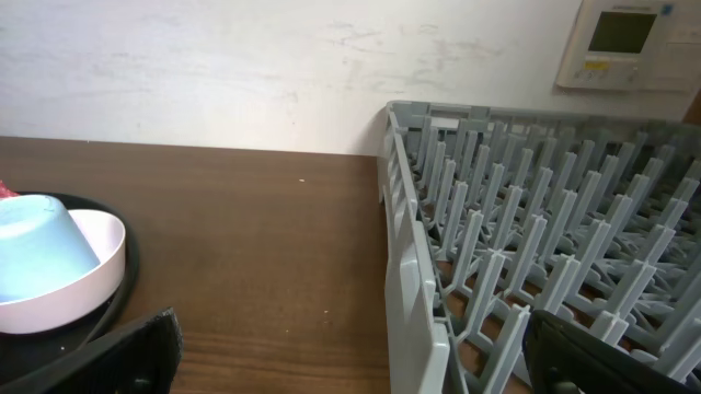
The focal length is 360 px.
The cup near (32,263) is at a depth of 26 cm.
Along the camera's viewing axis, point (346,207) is 47 cm out.
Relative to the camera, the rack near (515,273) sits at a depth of 32 cm.
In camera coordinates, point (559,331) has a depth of 8 cm.
